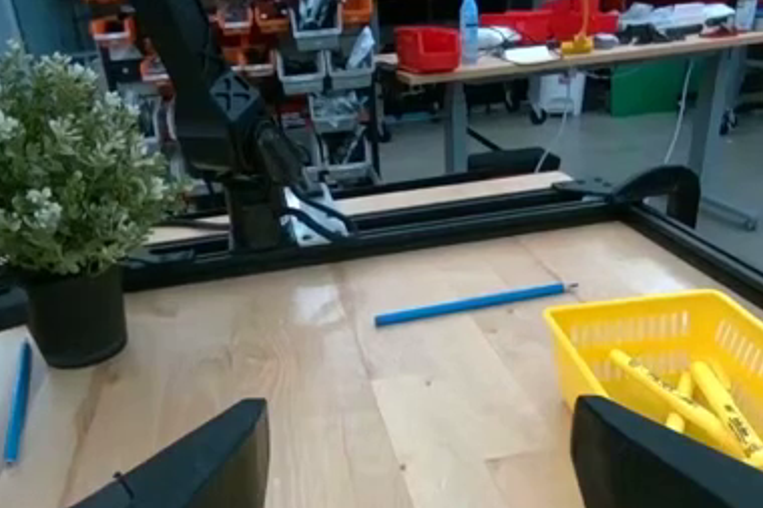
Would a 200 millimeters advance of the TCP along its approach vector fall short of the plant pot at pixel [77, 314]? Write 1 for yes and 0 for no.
1
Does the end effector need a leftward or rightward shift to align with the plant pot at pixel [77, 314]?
Left, no doubt.
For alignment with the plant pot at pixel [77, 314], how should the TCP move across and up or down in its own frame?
It's 213 millimeters to the left and 110 millimeters down in the gripper's frame.
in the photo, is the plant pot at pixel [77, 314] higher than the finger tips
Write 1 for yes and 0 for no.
1.
